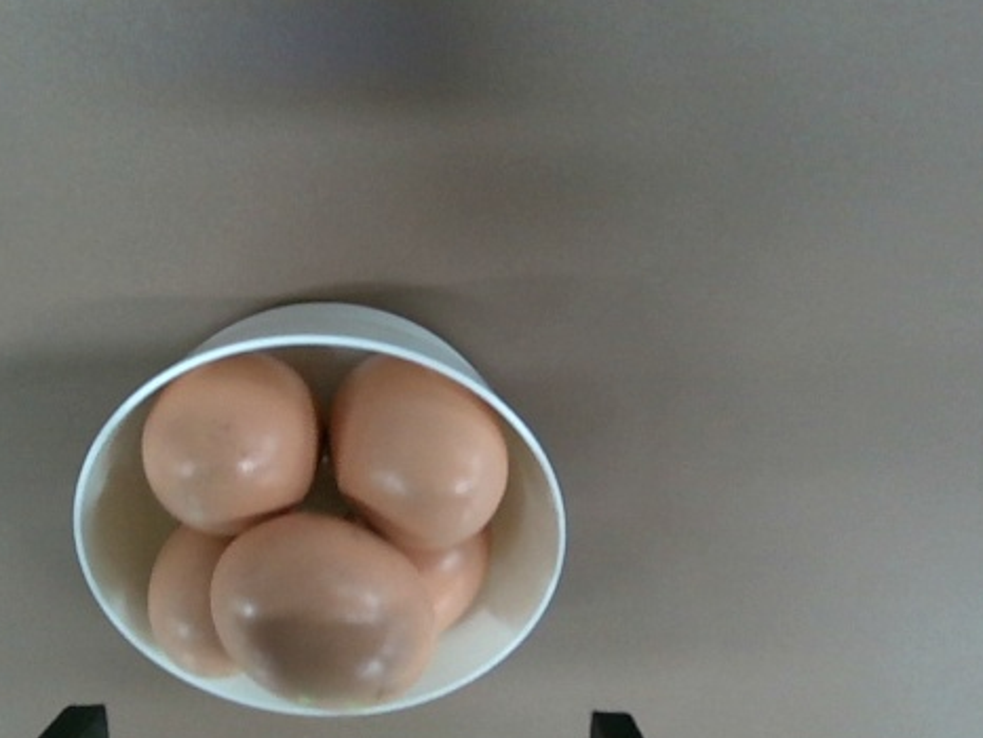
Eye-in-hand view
closest to claw, the brown egg @ (x=323, y=612) or the white bowl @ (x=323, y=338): The brown egg.
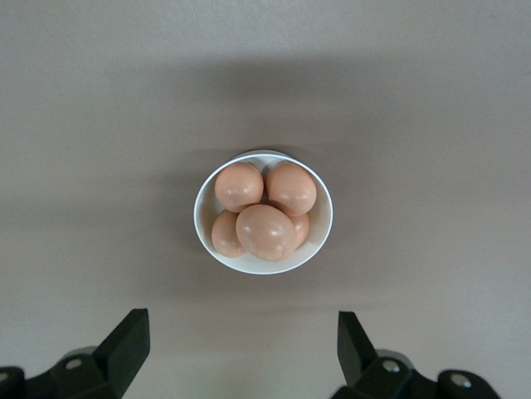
closest to claw, the brown egg @ (x=266, y=232) or the white bowl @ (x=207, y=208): The brown egg.
